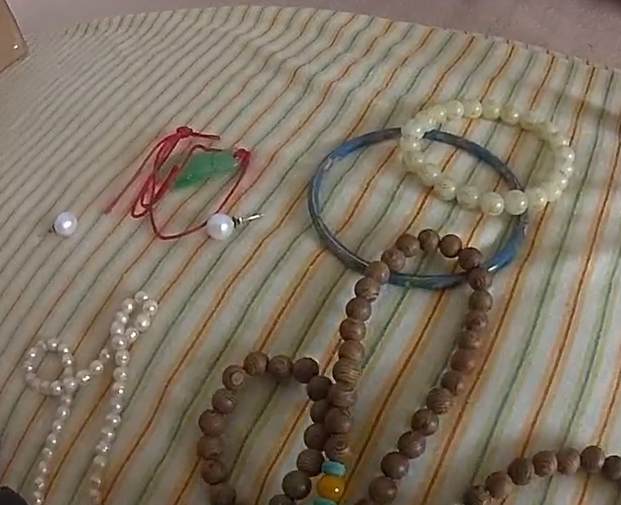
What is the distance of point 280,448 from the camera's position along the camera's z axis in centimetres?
12.6

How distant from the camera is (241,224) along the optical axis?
6.77 inches

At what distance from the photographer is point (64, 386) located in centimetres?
14.3

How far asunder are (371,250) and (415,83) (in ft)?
0.29

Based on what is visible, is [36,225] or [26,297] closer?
[26,297]

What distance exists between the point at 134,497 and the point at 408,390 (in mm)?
77

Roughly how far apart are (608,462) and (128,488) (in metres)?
0.12

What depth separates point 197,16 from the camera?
27.3 centimetres

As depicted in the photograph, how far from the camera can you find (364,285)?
0.484 ft

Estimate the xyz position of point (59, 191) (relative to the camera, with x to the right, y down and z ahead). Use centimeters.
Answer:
(-10.1, -3.0, 20.1)

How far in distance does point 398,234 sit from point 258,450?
2.98 inches

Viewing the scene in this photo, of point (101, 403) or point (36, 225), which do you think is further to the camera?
point (36, 225)

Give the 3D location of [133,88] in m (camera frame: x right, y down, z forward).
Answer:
(-0.084, -0.082, 0.239)

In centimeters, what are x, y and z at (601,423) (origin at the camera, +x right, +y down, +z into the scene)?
(7.5, 4.0, 11.7)

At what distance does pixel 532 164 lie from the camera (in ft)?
0.58

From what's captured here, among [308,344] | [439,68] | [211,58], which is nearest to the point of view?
[308,344]

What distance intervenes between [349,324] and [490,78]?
0.430 feet

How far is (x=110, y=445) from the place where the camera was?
13.2 centimetres

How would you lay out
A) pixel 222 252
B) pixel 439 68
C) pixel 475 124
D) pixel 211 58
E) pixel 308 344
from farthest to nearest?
pixel 211 58 > pixel 439 68 > pixel 475 124 > pixel 222 252 > pixel 308 344

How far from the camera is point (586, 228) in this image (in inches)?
6.08

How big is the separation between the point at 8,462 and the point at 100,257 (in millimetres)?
74

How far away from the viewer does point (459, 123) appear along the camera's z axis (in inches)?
7.54

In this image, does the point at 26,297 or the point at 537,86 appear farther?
the point at 537,86
